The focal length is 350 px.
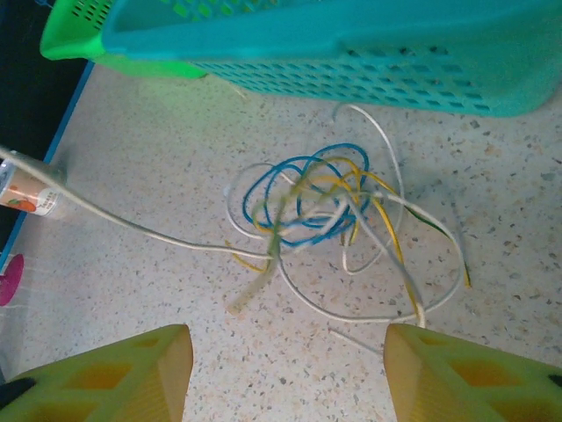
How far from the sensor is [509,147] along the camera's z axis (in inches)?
5.94

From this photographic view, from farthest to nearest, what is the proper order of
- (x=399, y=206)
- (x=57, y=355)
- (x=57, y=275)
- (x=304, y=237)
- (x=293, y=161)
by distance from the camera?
(x=57, y=275)
(x=57, y=355)
(x=293, y=161)
(x=304, y=237)
(x=399, y=206)

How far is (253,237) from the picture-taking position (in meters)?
0.229

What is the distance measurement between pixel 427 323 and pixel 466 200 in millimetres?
58

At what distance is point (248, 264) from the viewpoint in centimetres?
22.3

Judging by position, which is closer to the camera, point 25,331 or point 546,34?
point 546,34

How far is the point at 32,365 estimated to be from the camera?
1.210 ft

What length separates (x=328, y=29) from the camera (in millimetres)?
87

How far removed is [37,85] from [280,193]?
0.594m

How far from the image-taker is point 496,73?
0.357ft

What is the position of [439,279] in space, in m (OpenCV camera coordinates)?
(0.070, 0.029, 0.152)

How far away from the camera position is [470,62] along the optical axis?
105 mm

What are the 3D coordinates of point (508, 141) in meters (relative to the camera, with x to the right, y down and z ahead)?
(0.101, -0.033, 0.152)

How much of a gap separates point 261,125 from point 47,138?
0.547 metres

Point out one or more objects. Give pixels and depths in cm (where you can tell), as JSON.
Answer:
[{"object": "small cup", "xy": [26, 188], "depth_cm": 44.2}, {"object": "cables", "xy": [320, 201]}, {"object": "speckled worktop", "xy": [133, 131], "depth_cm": 39.7}, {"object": "teal basket", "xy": [351, 54]}, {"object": "green basket", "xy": [80, 40]}]

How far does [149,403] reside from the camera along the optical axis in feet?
0.223

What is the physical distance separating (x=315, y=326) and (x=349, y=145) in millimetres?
104
